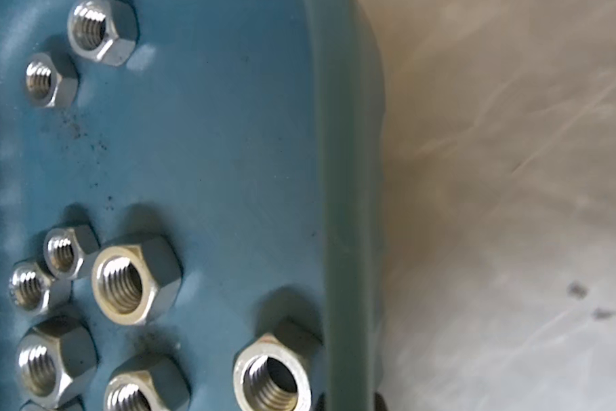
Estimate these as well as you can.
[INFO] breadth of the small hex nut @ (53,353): 1.1 inches.
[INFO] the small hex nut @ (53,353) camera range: 6.0 inches.
